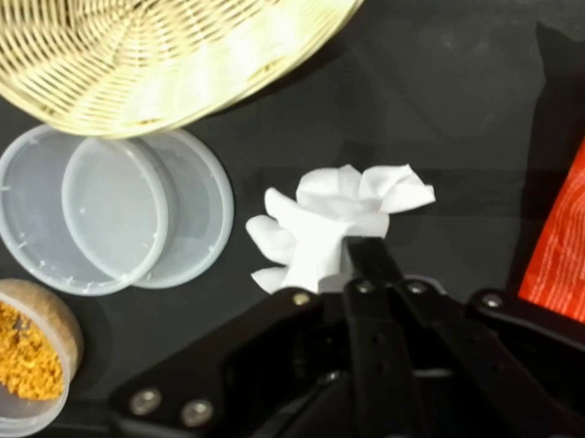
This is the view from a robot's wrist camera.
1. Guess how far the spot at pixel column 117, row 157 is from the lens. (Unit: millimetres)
293 mm.
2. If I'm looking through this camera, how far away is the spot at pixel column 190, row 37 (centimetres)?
27.2 cm.
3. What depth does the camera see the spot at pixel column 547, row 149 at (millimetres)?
275 mm.
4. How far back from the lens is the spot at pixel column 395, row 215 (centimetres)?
29.7 cm.
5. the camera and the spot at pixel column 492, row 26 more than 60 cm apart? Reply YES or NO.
NO.
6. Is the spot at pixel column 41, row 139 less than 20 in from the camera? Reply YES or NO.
YES.
